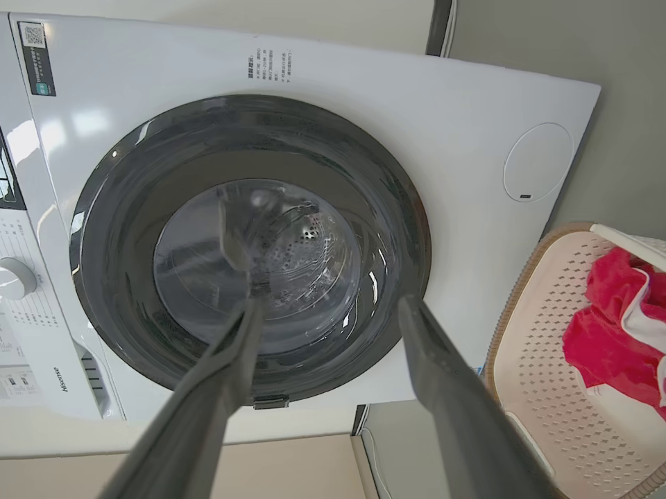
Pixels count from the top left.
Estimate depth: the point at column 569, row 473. Approximately 15.9 inches.
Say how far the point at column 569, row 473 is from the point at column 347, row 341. Approximately 14.1 inches.
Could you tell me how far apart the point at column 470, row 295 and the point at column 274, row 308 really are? Approximately 14.5 inches.
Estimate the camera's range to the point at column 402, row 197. Approximately 19.6 inches.
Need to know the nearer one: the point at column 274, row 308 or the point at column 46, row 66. The point at column 46, row 66.
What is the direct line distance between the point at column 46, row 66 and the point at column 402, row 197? Approximately 18.0 inches.
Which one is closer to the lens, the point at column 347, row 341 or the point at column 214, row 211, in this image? The point at column 214, row 211.
